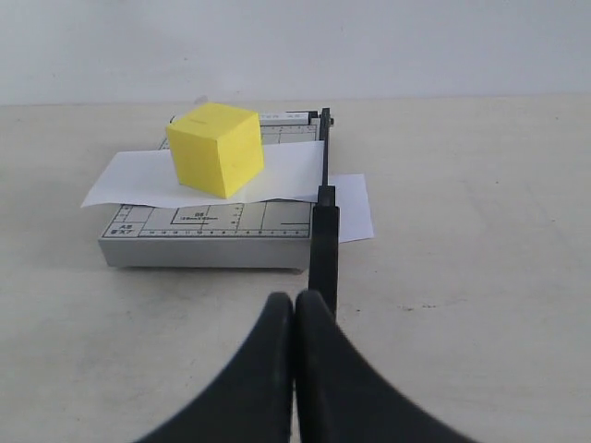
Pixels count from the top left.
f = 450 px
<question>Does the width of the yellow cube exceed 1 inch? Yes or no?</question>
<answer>Yes.</answer>
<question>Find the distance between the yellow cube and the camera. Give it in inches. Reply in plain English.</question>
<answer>Its depth is about 14.9 inches.</answer>
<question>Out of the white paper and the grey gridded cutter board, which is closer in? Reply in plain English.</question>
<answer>The grey gridded cutter board is closer to the camera.</answer>
